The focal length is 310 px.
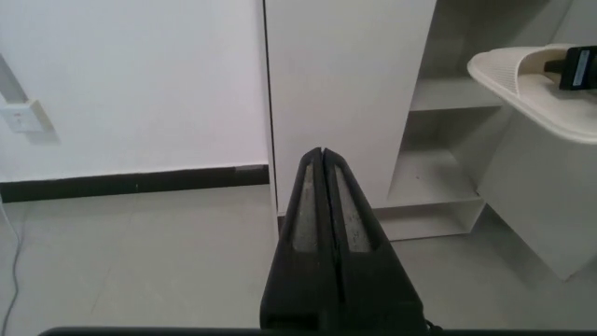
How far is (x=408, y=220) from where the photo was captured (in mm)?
696

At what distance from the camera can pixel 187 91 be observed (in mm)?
633

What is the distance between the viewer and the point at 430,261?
0.64 meters

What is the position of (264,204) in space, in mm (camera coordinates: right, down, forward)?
(-77, 82, 738)

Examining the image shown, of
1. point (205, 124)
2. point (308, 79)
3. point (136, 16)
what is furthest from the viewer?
point (205, 124)

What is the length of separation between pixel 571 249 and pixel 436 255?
0.24 metres

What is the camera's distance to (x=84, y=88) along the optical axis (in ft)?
1.98

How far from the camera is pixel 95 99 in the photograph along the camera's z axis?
2.034 feet

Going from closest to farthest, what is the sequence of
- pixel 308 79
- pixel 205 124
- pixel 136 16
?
pixel 308 79 → pixel 136 16 → pixel 205 124

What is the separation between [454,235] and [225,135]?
58.2cm

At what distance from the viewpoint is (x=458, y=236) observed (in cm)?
69.3

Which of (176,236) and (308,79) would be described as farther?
(176,236)

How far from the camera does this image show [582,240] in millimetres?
431

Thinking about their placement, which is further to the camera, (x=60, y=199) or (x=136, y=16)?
(x=60, y=199)

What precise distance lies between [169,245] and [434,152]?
636mm

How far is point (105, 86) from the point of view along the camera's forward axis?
23.94 inches

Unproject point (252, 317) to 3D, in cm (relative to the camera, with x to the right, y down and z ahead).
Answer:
(-7.9, 26.7, 54.7)

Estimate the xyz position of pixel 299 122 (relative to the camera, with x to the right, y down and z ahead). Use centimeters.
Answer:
(0.6, -7.1, 44.9)

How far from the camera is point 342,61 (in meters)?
0.40

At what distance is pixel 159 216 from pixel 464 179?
689 millimetres

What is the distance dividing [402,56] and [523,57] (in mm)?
143

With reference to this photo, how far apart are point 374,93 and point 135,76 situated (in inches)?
18.61
